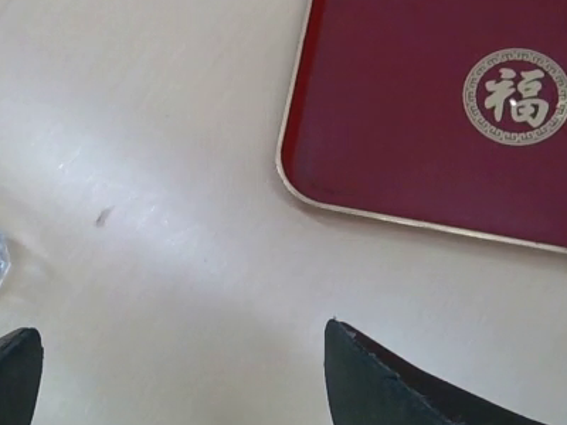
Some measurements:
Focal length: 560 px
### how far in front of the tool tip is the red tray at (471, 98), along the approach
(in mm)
181 mm

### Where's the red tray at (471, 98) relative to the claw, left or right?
right

